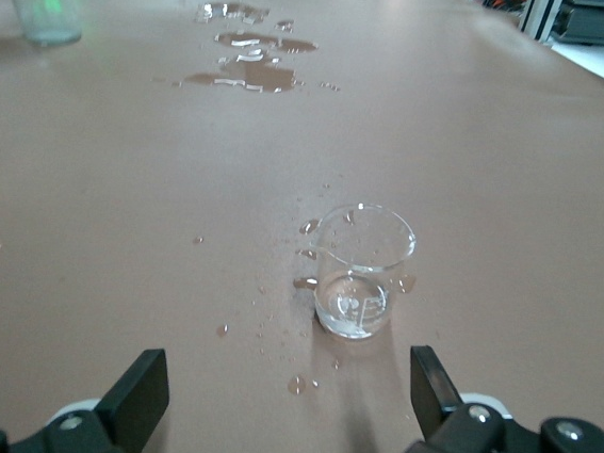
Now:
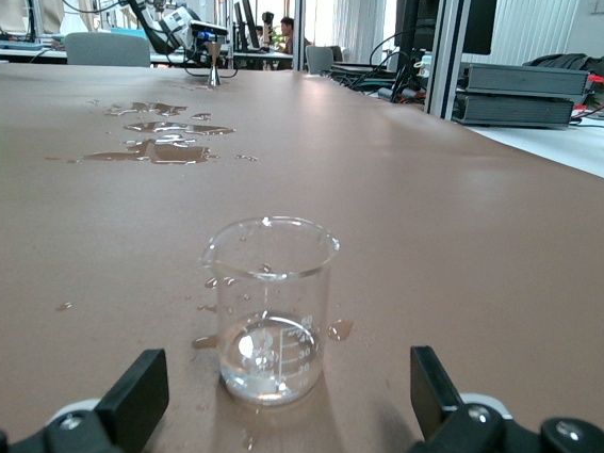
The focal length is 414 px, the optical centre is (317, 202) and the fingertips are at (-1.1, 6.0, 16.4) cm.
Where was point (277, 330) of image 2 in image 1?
[362, 298]
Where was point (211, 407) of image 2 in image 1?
[309, 334]
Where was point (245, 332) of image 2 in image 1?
[339, 296]
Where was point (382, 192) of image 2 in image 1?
[458, 139]
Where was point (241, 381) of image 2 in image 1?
[331, 321]
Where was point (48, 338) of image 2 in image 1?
[192, 266]
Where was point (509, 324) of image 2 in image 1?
[549, 296]
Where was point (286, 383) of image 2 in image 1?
[363, 329]
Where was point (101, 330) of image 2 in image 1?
[227, 264]
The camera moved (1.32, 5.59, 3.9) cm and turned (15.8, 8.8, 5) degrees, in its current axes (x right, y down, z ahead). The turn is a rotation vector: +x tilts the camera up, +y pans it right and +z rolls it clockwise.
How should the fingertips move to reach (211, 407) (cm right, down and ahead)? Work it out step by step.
In image 1: (309, 334)
Lens distortion: small
Without the rotation = (309, 334) rotated by (-15.8, -8.8, -5) degrees = (258, 482)
Shift in y = 482 - 407 = 75 px
Pixels from centre = 482 - 202 = 280 px
Depth = (focal length * move down - pixels from centre * move ahead) / shift = (414 * 5.59 - 280 * 3.9) / 75 = (2314.26 - 1092) / 75 = 1222.26 / 75 = 16.3 cm
Right of the camera = (x - centre x) * depth / focal length = (211 - 317) * 16.3 / 414 = -4.2 cm
Down from the camera = (y - centre y) * depth / focal length = (407 - 202) * 16.3 / 414 = 8.1 cm
Offset = (right, down, depth) - fingertips = (-4.2, 8.1, 16.3) - (-1.1, 6.0, 16.4) = (-3.1, 2.1, -0.1) cm
Is that point where the fingertips would close? no
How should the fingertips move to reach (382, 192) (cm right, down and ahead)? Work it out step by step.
In image 1: (458, 139)
Lens distortion: small
Without the rotation = (458, 139) rotated by (-15.8, -8.8, -5) degrees = (388, 245)
Shift in y = 245 - 192 = 53 px
Pixels from centre = 245 - 202 = 43 px
Depth = (focal length * move down - pixels from centre * move ahead) / shift = (414 * 5.59 - 43 * 3.9) / 53 = (2314.26 - 167.7) / 53 = 2146.56 / 53 = 40.5 cm
Right of the camera = (x - centre x) * depth / focal length = (382 - 317) * 40.5 / 414 = 6.4 cm
Down from the camera = (y - centre y) * depth / focal length = (192 - 202) * 40.5 / 414 = -1.0 cm
Offset = (right, down, depth) - fingertips = (6.4, -1.0, 40.5) - (-1.1, 6.0, 16.4) = (7.5, -7.0, 24.1) cm
Is that point where the fingertips would close? no
